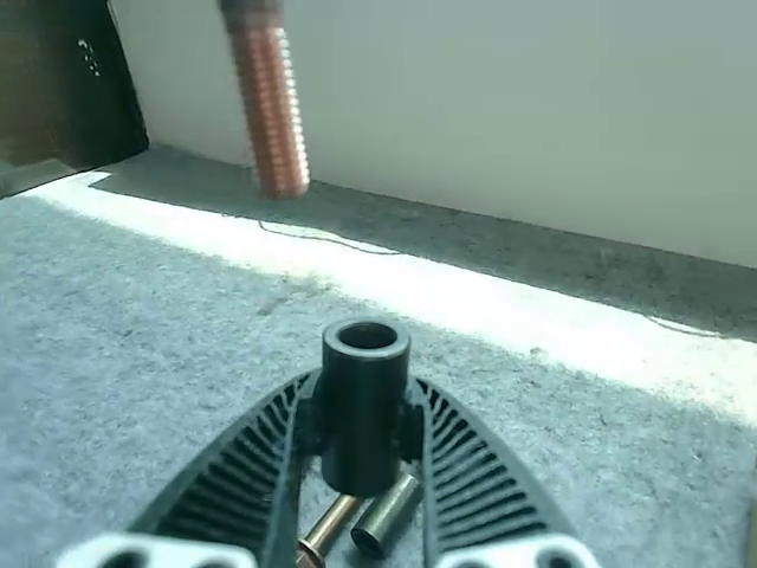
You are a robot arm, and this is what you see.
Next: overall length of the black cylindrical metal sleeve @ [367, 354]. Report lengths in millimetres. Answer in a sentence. It comes to about 39 mm.
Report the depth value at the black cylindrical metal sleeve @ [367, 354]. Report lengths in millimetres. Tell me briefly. About 108 mm.
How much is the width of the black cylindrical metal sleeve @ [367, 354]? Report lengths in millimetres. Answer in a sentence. It measures about 18 mm.
